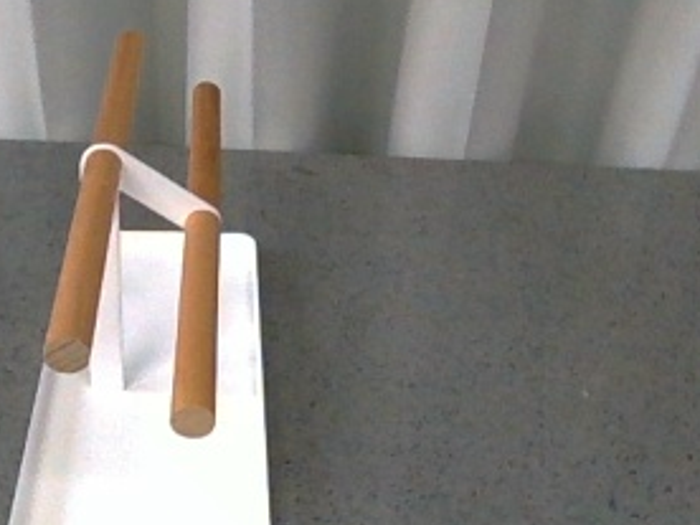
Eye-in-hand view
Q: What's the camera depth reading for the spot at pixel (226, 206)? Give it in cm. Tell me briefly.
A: Approximately 64.7 cm.
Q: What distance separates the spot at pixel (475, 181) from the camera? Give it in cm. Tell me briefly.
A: The camera is 70.7 cm from the spot at pixel (475, 181).
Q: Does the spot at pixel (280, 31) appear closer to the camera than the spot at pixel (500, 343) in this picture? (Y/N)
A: N
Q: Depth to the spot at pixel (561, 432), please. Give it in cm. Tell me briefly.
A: Roughly 50.5 cm.
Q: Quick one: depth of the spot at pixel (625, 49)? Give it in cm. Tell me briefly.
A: Looks like 71.4 cm.
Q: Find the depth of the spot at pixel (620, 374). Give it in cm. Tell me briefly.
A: Looks like 54.7 cm.
